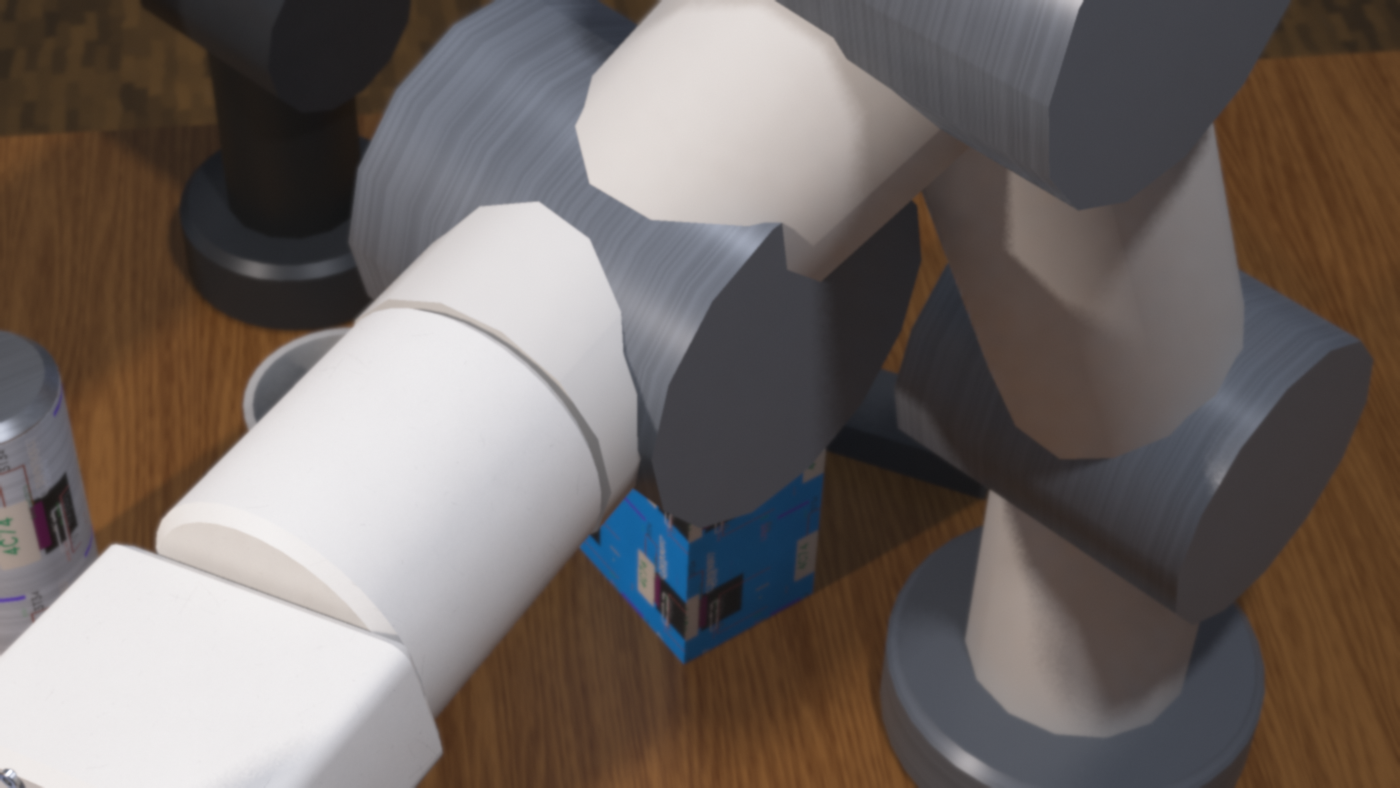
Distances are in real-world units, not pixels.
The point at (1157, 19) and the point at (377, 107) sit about 1.99 m from each other.
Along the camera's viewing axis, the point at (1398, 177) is 1.09 m out.
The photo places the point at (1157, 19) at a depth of 0.52 m.
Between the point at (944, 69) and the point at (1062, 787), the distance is 0.37 m.
